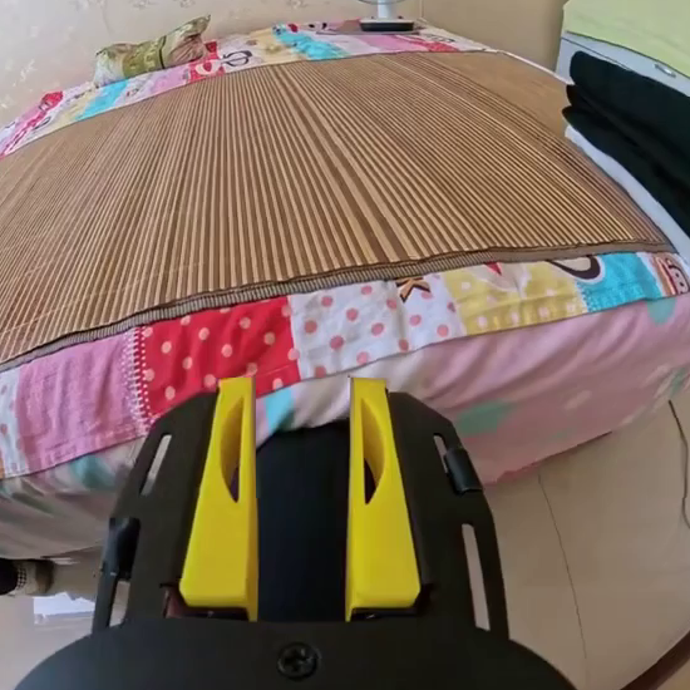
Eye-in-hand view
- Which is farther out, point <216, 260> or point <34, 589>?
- Seen from the camera, of point <216, 260> and point <34, 589> the further one is point <34, 589>.
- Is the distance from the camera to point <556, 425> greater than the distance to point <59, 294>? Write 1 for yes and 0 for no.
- 1
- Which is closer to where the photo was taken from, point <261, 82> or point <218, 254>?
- Between point <218, 254> and point <261, 82>, the nearer to the camera turns out to be point <218, 254>.
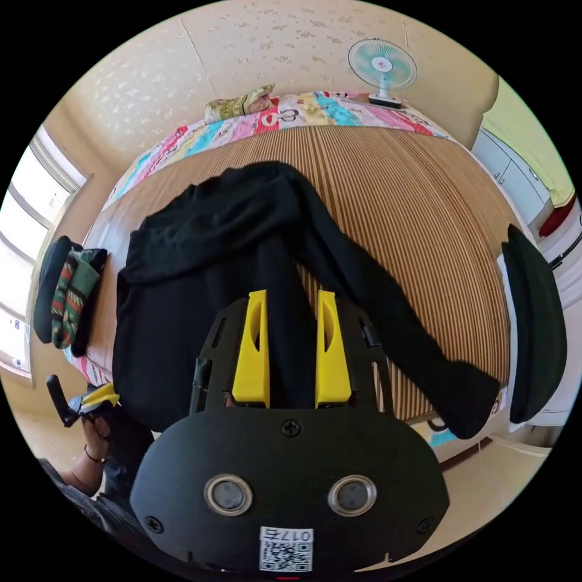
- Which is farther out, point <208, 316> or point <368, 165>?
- Seen from the camera, of point <208, 316> and point <368, 165> the further one is point <368, 165>.
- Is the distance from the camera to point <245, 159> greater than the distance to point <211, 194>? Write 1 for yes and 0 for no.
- 1
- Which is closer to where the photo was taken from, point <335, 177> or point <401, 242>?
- Between point <401, 242> and point <335, 177>, the nearer to the camera turns out to be point <401, 242>.
